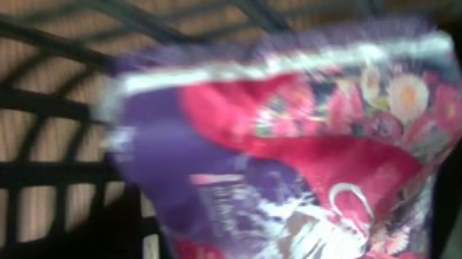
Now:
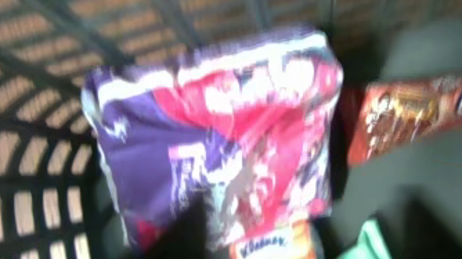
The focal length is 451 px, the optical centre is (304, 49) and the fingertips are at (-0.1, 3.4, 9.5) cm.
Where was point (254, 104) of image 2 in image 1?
[333, 127]
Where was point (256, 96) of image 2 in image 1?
[337, 117]
